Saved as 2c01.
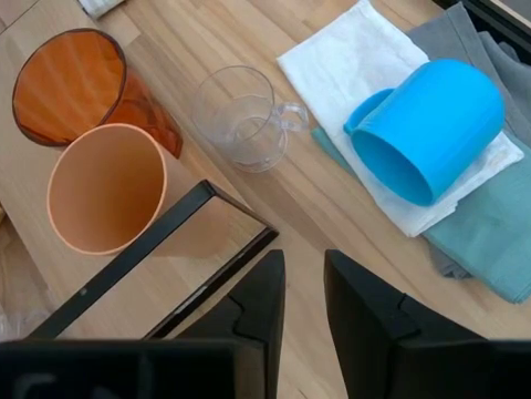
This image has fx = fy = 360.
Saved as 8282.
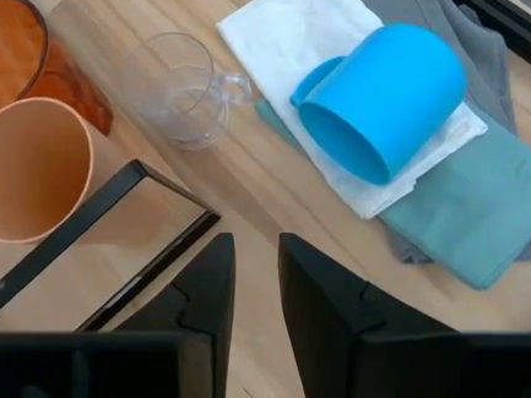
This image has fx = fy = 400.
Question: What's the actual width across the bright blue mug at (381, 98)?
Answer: 0.112 meters

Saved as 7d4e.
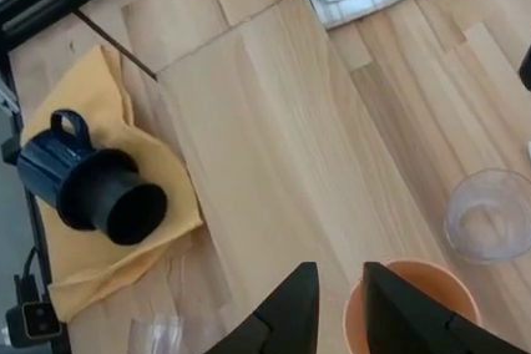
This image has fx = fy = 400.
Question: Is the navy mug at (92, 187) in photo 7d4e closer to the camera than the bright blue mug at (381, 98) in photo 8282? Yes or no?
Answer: no

